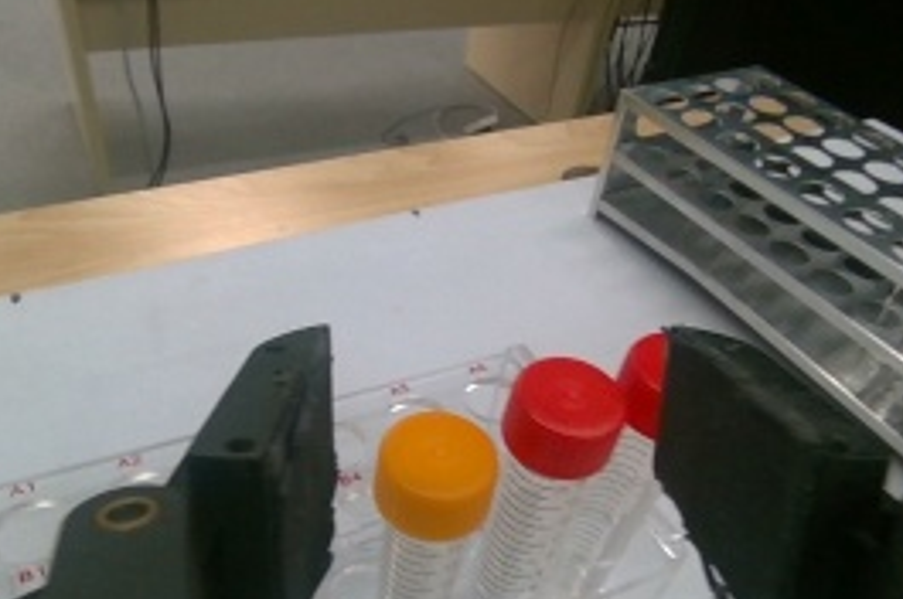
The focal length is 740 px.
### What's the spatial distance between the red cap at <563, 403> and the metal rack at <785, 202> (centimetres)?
23.4 cm

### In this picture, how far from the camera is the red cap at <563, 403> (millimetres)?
128 mm

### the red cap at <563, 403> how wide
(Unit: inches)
0.8 in

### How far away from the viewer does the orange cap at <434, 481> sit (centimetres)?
12.0 cm

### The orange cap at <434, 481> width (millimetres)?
20 mm

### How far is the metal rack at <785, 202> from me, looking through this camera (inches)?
12.2 in

